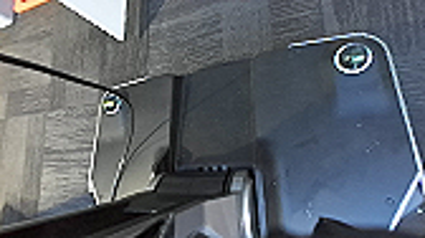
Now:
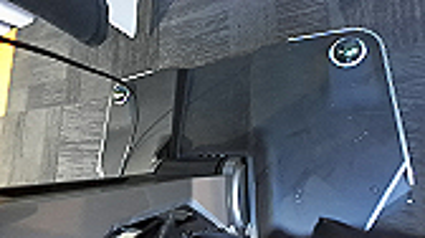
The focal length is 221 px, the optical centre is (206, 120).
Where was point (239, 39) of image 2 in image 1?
[233, 42]
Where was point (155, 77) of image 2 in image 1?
[148, 84]
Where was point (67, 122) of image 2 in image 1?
[51, 130]
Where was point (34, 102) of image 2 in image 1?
[14, 109]
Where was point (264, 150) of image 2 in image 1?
[270, 162]
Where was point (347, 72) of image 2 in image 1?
[354, 79]
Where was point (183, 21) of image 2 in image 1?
[174, 24]
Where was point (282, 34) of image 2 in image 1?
[277, 38]
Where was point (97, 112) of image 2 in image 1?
[84, 119]
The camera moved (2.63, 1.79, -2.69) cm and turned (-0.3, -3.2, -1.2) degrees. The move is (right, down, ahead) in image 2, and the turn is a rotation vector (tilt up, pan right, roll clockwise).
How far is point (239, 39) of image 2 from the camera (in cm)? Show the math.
Match in image 1: (233, 42)
Lens distortion: small
Corrected for the turn = (233, 42) rotated by (0.3, 3.2, 1.2) degrees = (247, 41)
Disparity in x = 247 − 239 = 8 px, too small to triangulate
Depth ≈ 78.5 cm
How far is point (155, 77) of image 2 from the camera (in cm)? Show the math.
Match in image 1: (148, 84)
Lens distortion: small
Corrected for the turn = (148, 84) rotated by (0.3, 3.2, 1.2) degrees = (162, 82)
Disparity in x = 162 − 155 = 7 px, too small to triangulate
Depth ≈ 58.5 cm
